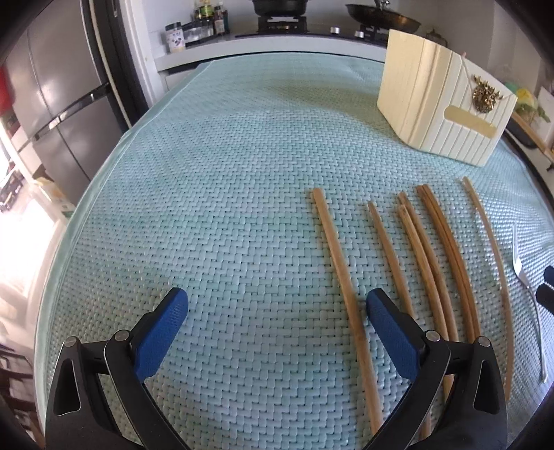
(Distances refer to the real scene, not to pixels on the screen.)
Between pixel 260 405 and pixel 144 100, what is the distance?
76.7 cm

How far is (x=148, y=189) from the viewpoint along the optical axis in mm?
170

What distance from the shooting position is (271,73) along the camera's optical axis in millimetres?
334

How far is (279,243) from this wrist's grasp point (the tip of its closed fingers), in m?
0.026

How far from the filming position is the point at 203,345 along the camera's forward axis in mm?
100

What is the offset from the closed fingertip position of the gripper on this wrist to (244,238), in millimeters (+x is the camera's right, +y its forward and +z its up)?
(-20, 7, 29)

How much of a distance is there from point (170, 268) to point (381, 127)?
10.15 inches

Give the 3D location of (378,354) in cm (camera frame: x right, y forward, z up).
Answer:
(5.6, 9.1, -6.8)

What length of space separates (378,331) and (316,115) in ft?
0.753

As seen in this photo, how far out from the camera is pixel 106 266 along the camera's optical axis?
0.128 meters

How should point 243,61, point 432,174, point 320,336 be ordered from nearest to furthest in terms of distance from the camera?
point 320,336, point 432,174, point 243,61

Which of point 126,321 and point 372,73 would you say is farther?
point 372,73

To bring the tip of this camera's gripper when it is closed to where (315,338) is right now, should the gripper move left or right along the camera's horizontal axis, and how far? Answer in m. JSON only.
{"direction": "right", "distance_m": 0.021}

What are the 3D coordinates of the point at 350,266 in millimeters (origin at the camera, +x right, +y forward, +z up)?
(45, 122, -23)

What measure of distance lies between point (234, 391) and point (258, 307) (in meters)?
0.050

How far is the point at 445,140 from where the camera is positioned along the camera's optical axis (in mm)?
166

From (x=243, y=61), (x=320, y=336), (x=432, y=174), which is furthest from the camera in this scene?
(x=243, y=61)

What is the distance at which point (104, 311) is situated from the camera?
10.7cm

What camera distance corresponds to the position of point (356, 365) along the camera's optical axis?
9.0cm

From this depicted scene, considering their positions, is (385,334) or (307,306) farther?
(307,306)

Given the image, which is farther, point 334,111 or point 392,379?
point 334,111

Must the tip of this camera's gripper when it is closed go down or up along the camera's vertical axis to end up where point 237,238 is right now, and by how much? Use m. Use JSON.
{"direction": "up", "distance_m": 0.029}

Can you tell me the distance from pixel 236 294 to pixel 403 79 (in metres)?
0.261

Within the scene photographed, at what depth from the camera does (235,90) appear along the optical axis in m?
0.287

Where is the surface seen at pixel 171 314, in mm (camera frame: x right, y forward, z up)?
(-50, 89, -41)

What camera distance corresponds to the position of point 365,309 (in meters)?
0.107

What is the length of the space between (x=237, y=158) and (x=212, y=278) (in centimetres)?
11.1
